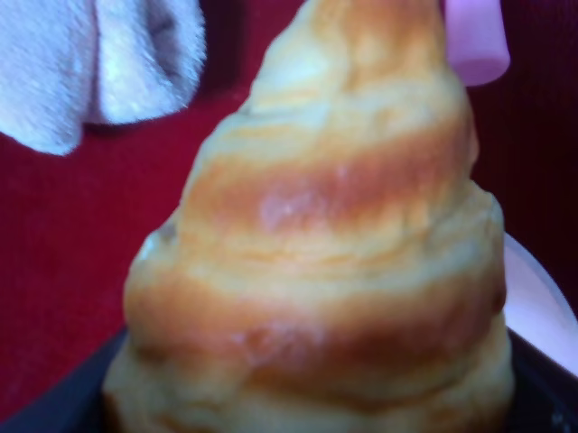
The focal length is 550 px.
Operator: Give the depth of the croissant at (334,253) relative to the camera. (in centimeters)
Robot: about 7.5 centimetres
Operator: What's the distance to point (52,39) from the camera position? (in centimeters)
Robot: about 19.5 centimetres
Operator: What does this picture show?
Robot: A close-up of a golden-brown, spiral-shaped pastry, with a pale fuzzy cloth, a pink object and a white rounded object partly visible behind it on a red surface.
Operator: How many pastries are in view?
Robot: One
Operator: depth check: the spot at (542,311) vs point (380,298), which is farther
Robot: the spot at (542,311)
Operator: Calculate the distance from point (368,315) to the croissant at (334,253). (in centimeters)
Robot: about 0.9 centimetres
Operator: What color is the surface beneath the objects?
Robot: Dark red
